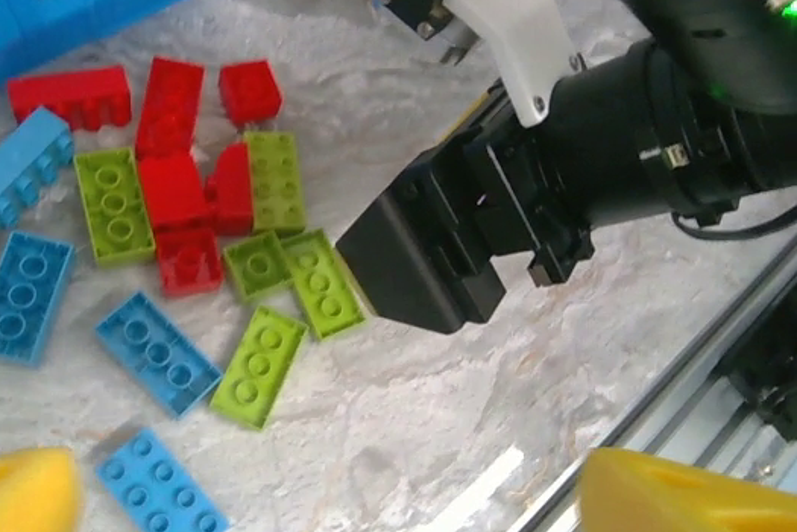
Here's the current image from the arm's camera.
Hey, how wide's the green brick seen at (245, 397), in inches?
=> Best guess: 1.2 in.
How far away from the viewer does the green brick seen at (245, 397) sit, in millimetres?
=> Around 321 mm.
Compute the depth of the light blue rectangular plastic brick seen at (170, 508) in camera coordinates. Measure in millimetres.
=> It's roughly 283 mm from the lens.
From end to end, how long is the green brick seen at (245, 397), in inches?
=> Estimated 2.5 in.
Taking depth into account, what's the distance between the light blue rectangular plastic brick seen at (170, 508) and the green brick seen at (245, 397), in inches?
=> About 2.6 in.
